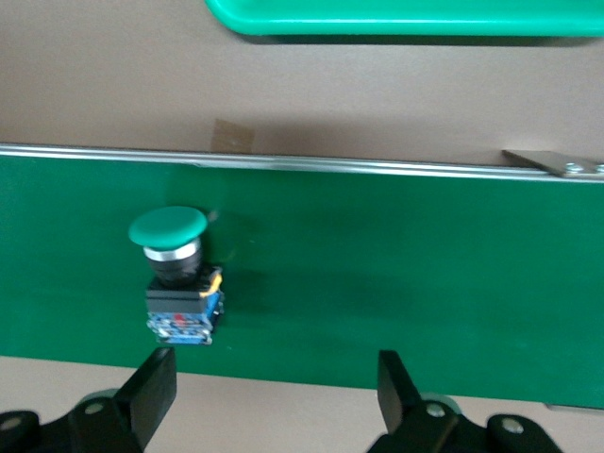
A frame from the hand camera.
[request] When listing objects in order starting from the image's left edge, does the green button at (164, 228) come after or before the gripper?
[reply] before
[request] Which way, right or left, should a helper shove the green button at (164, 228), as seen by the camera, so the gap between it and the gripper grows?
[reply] left
